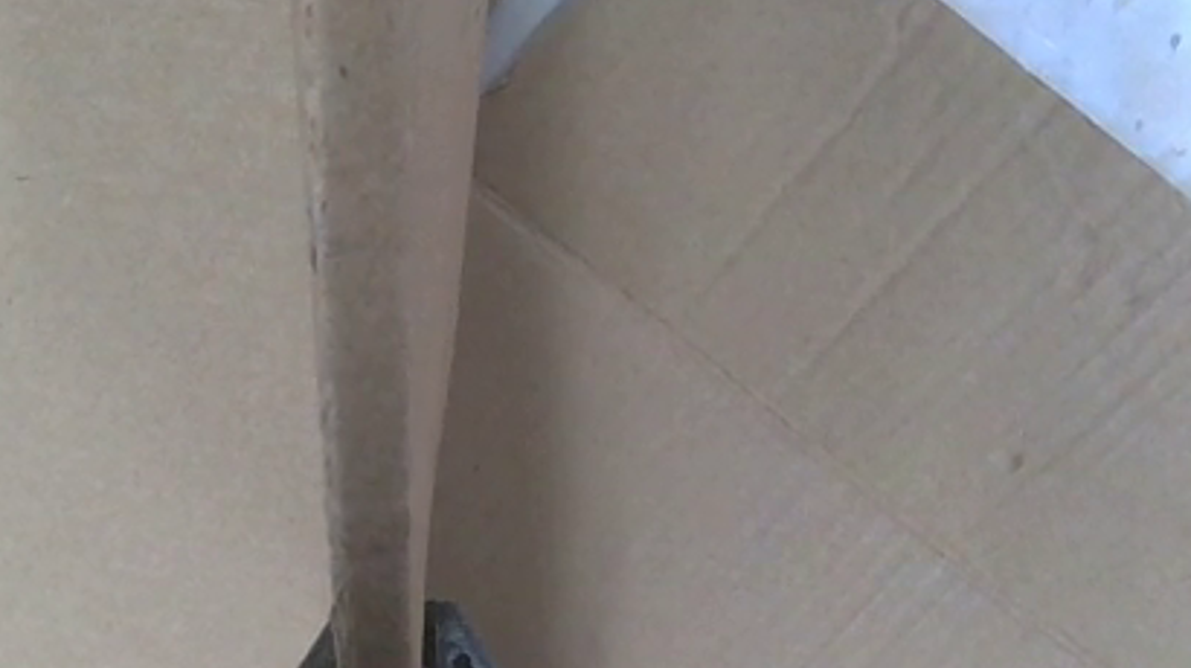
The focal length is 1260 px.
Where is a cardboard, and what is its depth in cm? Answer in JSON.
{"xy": [1035, 358], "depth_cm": 17.7}
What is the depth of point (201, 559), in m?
0.205
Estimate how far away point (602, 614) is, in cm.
20.0
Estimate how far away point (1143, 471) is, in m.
0.179
